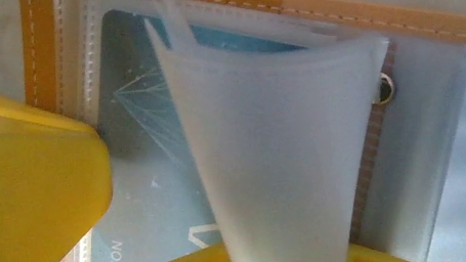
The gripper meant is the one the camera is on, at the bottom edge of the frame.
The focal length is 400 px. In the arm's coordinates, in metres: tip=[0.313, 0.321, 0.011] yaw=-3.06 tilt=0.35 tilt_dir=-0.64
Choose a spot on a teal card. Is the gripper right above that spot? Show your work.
Teal card: pixel (155, 165)
Going straight down, the gripper lands at: (290, 258)
Gap right in the image ≈ -0.031 m
Gap up in the image ≈ 0.021 m
Image right, in the arm's axes = (cos(yaw), sin(yaw)) = (cos(-3.06), sin(-3.06)) = (-0.997, -0.082)
Image up, in the arm's axes = (-sin(yaw), cos(yaw)) = (0.082, -0.997)
Move = gap right × image right + gap up × image up = -0.031 × (-0.997, -0.082) + 0.021 × (0.082, -0.997) = (0.033, -0.018) m
New position = tip + move = (0.313, 0.321) + (0.033, -0.018) = (0.346, 0.303) m
Length of the move = √(0.033² + (-0.018)²) = 0.038 m
Lined up (within 0.02 m)? 0.038 ≥ 0.02, so no
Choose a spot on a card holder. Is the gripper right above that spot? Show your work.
Card holder: pixel (37, 20)
Going straight down, the gripper lands at: (290, 258)
Gap right in the image ≈ -0.062 m
Gap up in the image ≈ 0.053 m
Image right, in the arm's axes = (cos(yaw), sin(yaw)) = (cos(-3.06), sin(-3.06)) = (-0.997, -0.082)
Image up, in the arm's axes = (-sin(yaw), cos(yaw)) = (0.082, -0.997)
Move = gap right × image right + gap up × image up = -0.062 × (-0.997, -0.082) + 0.053 × (0.082, -0.997) = (0.066, -0.048) m
New position = tip + move = (0.313, 0.321) + (0.066, -0.048) = (0.379, 0.273) m
Length of the move = √(0.066² + (-0.048)²) = 0.082 m
Lined up (within 0.02 m)? 0.082 ≥ 0.02, so no
